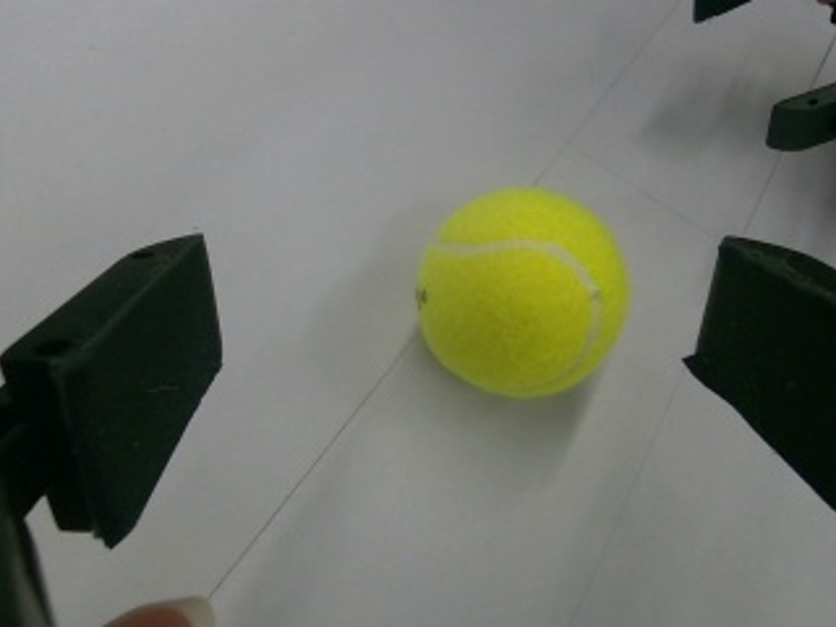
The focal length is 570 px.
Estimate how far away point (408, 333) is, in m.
0.206
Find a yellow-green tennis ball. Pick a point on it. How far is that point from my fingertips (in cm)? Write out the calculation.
Where the fingertips would meet: at (448, 289), depth ≈ 10.8 cm
Yellow-green tennis ball: at (523, 288), depth ≈ 15.3 cm
Forward = object depth - fingertip depth = 15.3 - 10.8 = 4.5 cm
Right of the fingertips ≈ 2.2 cm
Down from the fingertips ≈ -0.2 cm
Straight-line distance = √(forward² + right² + down²) = √(4.5² + 2.2² + (-0.2)²) = 5.0 cm
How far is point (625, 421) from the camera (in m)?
0.207
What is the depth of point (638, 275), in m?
0.242
